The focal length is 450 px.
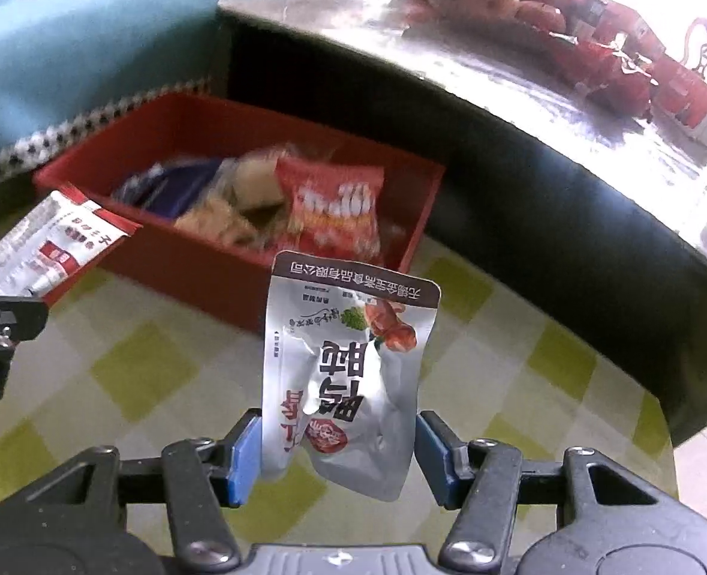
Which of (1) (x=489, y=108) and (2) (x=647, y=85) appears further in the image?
(2) (x=647, y=85)

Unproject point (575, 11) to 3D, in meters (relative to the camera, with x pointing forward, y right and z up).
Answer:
(0.509, 0.325, 0.411)

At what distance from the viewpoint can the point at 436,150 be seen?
1.189 feet

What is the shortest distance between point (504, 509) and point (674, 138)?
0.639 m

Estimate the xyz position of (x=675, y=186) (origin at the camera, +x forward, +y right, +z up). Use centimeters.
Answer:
(32.7, 29.3, 9.8)

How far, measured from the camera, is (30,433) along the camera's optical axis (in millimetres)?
215

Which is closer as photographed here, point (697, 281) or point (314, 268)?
point (314, 268)

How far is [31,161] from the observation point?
0.879ft

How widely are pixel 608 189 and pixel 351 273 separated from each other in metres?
0.249

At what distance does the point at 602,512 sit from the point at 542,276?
12.98 inches

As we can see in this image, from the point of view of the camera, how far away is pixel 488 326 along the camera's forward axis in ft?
1.136

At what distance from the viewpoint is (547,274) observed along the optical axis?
362 millimetres

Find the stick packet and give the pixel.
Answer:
[47,247]

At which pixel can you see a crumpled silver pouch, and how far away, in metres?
[346, 379], 0.124 metres

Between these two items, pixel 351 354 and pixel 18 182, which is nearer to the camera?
pixel 351 354

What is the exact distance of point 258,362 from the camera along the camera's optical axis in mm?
283

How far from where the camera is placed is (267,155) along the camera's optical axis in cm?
33.8

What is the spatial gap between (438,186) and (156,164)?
0.262 m

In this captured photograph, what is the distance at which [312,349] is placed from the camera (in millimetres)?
125
